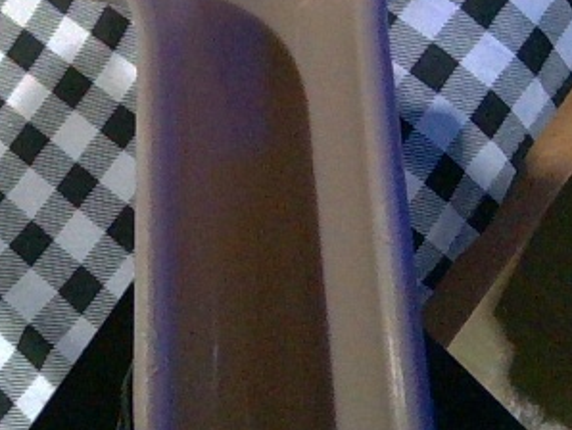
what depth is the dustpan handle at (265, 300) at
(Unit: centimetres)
9 centimetres.

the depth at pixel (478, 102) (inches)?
8 inches.

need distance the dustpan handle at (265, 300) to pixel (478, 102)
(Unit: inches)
5 inches.

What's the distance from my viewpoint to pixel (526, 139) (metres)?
0.23 metres.

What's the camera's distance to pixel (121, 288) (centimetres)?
21 centimetres.

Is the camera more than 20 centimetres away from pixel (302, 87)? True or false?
False.

